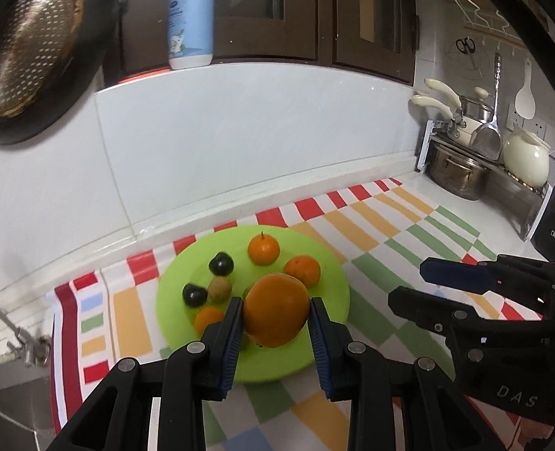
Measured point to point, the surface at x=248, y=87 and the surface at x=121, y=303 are 329 mm apart.
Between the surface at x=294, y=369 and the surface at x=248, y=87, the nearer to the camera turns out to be the surface at x=294, y=369.
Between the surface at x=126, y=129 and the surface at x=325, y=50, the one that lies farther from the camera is the surface at x=325, y=50.
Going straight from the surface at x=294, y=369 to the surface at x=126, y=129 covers 310 mm.
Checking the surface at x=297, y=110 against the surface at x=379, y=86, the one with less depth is the surface at x=297, y=110.
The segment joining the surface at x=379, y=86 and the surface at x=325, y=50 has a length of 131 mm.
